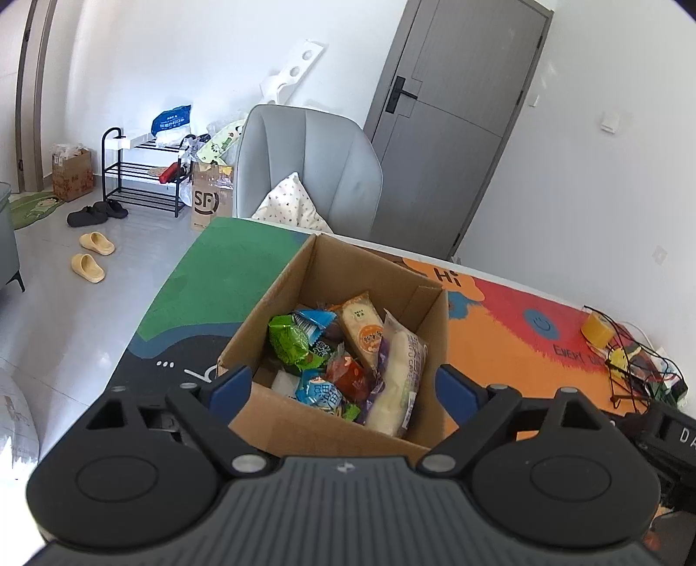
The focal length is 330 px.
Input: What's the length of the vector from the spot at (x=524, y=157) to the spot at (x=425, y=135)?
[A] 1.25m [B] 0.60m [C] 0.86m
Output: B
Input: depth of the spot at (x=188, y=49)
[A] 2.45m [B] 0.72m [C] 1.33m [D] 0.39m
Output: C
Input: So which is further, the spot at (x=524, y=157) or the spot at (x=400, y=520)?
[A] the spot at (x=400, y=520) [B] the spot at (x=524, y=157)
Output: B
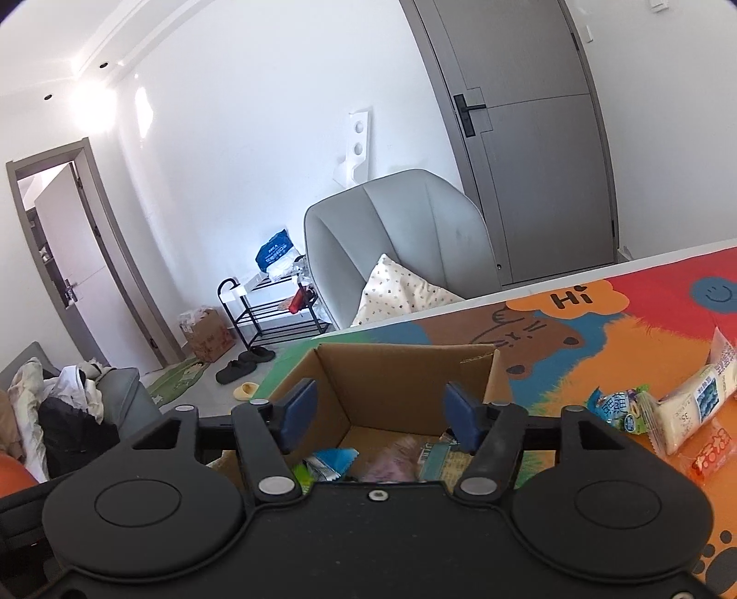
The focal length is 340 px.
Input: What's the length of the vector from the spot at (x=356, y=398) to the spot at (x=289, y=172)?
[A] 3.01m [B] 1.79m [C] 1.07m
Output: B
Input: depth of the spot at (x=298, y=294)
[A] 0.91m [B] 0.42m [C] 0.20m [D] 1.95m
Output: D
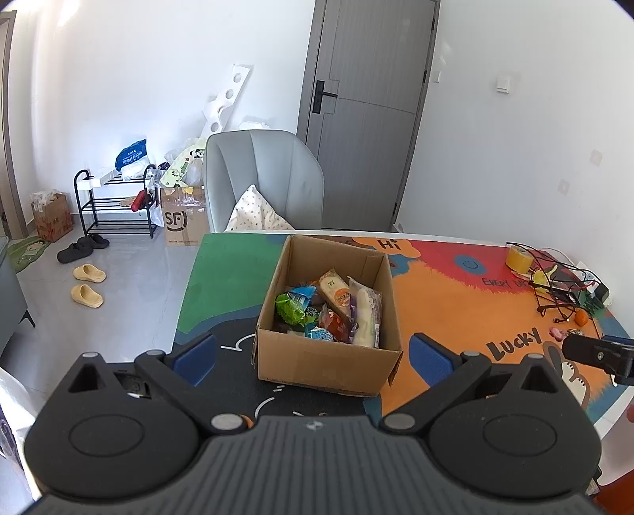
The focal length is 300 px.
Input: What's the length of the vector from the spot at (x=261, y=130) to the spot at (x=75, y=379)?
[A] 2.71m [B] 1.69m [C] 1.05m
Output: C
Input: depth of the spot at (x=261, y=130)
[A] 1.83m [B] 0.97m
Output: B
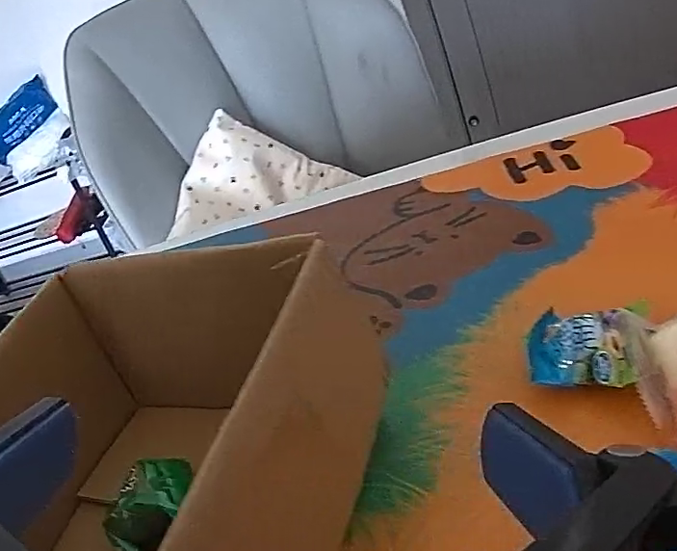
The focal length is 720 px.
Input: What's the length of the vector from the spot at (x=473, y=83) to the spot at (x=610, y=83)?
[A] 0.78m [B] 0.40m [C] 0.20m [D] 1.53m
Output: B
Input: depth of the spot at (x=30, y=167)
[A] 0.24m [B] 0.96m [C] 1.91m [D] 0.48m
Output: C
